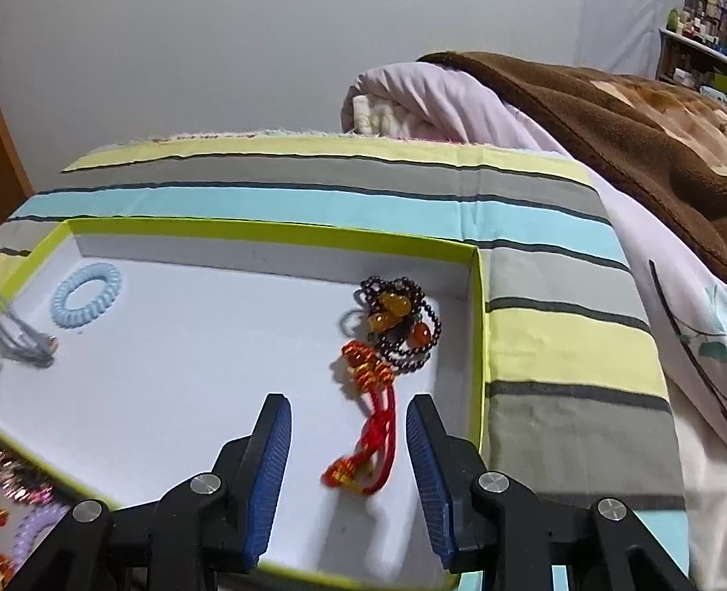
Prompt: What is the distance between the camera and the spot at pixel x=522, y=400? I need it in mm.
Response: 161 mm.

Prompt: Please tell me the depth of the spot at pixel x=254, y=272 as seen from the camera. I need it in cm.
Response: 22.7 cm.

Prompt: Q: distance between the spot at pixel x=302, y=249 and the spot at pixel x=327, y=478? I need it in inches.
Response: 4.7 in.

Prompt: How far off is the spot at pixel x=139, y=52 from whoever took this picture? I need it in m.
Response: 0.910 m.

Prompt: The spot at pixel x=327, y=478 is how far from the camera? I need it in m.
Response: 0.142 m.

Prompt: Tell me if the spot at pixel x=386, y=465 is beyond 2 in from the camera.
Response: Yes.

